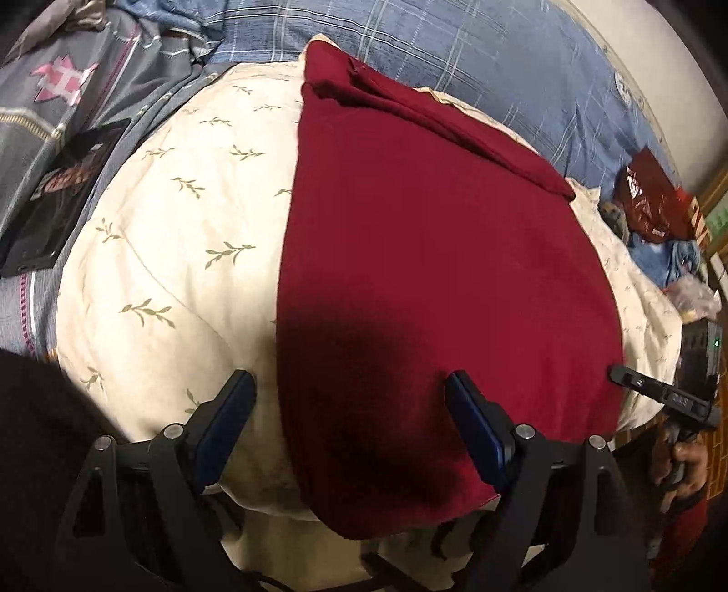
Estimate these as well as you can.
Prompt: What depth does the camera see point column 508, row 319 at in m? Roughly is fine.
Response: 0.15 m.

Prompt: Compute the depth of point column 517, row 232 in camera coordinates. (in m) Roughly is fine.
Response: 0.20 m.

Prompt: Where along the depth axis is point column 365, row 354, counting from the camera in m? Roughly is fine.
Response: 0.12 m.

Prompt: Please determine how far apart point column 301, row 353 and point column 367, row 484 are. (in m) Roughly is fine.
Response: 0.06 m.

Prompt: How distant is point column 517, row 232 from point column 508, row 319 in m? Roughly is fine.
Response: 0.09 m.

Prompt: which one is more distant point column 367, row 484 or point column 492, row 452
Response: Point column 367, row 484.

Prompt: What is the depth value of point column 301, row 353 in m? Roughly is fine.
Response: 0.11 m.

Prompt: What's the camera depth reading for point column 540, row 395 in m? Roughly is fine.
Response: 0.13 m.

